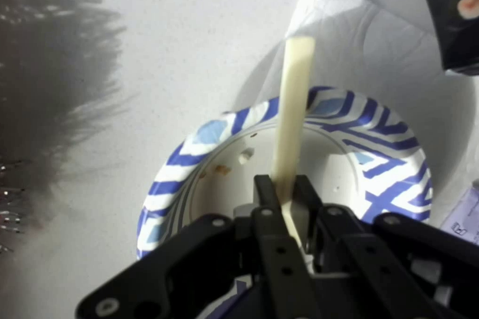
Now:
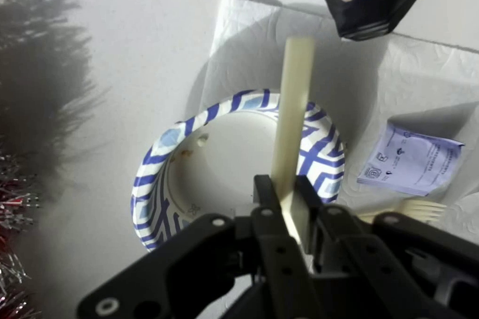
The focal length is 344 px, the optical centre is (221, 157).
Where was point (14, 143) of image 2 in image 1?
[4, 144]
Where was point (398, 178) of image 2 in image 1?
hidden
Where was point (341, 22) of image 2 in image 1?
[450, 46]
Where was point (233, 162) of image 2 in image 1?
hidden
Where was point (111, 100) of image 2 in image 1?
[135, 109]
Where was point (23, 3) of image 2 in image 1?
out of view
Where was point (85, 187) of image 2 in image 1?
[82, 216]
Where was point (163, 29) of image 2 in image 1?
[216, 31]
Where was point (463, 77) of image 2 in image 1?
out of view
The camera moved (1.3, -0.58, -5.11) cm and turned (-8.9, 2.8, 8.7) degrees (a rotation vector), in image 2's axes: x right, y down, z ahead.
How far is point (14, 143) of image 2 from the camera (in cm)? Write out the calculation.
In image 1: (4, 144)
Lens distortion: small
Corrected for the turn = (4, 144) rotated by (8.9, -2.8, -8.7) degrees = (-26, 125)
Parallax in x = -26 - 14 = -40 px
Pixels from centre = -26 - 221 = -247 px
Depth = (focal length * move right - pixels from centre * move ahead) / parallax = (344 * 1.3 - (-247) * (-5.11)) / (-40) = (447.2 - 1262.17) / (-40) = -814.97 / (-40) = 20.4 cm
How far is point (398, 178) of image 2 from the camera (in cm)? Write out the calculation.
In image 1: hidden, so can't triangulate
Depth by eye ≈ 29.8 cm
